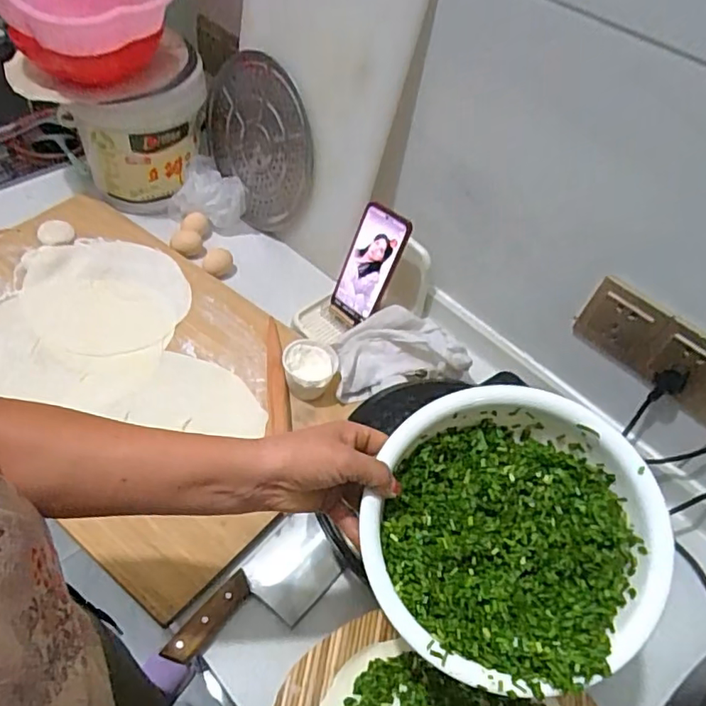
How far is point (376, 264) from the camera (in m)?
0.805
